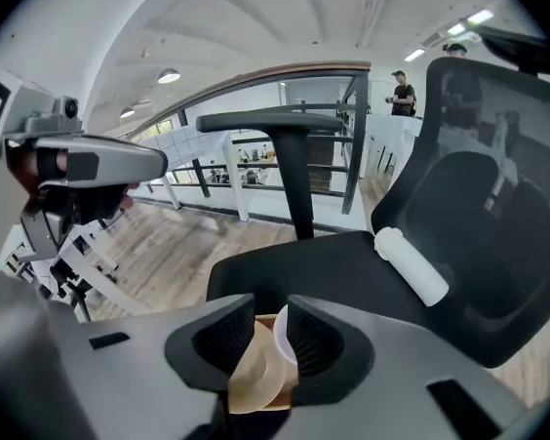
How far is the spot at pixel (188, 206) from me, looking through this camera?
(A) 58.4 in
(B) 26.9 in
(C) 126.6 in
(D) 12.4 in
A

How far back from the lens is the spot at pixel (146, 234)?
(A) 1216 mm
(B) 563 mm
A

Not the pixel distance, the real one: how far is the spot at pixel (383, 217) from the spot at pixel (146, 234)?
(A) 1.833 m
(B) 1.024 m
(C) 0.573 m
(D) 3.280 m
A

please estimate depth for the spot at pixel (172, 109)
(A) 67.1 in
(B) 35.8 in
B

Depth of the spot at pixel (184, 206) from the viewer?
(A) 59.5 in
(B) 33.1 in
A

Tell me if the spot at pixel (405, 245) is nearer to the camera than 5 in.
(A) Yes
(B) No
B

